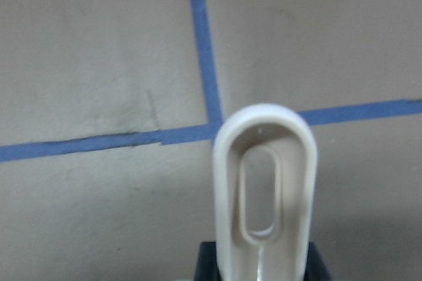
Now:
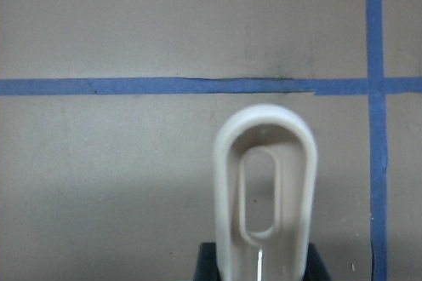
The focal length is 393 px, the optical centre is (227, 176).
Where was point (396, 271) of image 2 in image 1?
out of view
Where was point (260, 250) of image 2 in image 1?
moved
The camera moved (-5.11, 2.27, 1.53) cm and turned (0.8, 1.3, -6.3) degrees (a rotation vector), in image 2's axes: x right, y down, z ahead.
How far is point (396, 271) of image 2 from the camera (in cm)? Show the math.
Same point in image 1: out of view, so can't triangulate
Estimated depth ≈ 23.7 cm
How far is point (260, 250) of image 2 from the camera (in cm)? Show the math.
Same point in image 1: it moved, so can't triangulate
Estimated depth ≈ 15.8 cm
